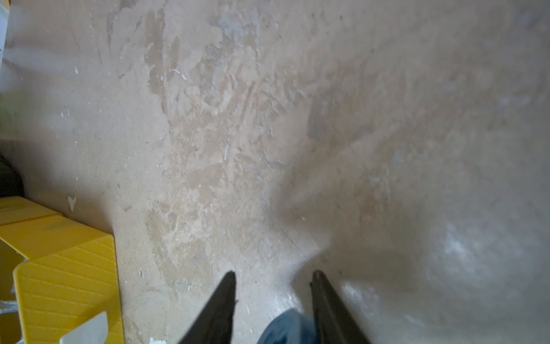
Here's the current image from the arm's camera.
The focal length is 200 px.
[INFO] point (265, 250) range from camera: 4.9 inches
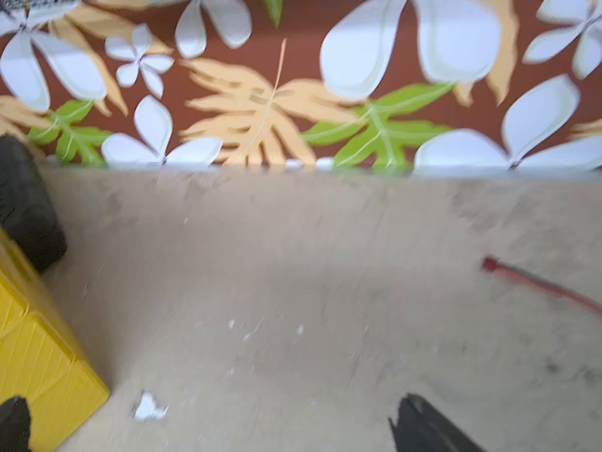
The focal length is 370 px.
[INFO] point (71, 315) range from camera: 15.6 inches
